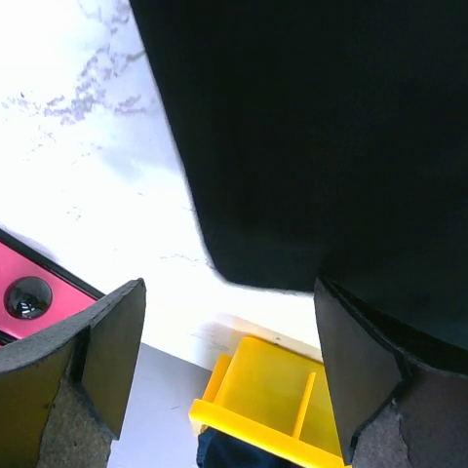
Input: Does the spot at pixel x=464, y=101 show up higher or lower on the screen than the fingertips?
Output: higher
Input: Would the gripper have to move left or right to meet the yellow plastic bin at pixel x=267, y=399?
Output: right
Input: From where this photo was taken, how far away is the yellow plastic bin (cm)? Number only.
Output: 23.1
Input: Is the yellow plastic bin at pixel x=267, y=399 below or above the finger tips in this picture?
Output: below
